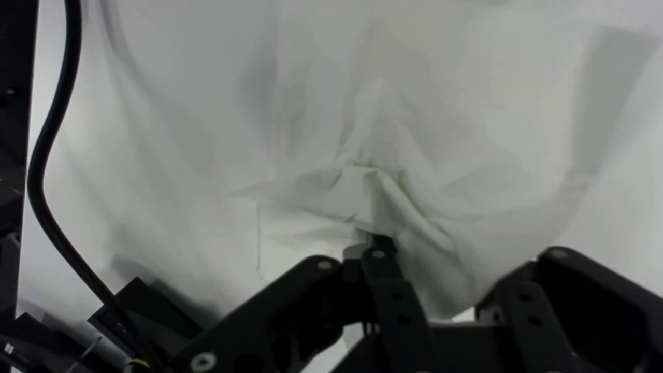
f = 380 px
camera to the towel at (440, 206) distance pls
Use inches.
5.9 inches, roughly.
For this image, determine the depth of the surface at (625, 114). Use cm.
It's roughly 12.6 centimeters from the lens.
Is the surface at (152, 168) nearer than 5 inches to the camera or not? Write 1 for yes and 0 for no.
0
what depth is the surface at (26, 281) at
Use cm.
It's roughly 29.8 centimeters from the lens.
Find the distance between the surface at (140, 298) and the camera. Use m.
It's about 0.229 meters away.
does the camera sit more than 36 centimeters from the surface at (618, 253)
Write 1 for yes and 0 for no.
0
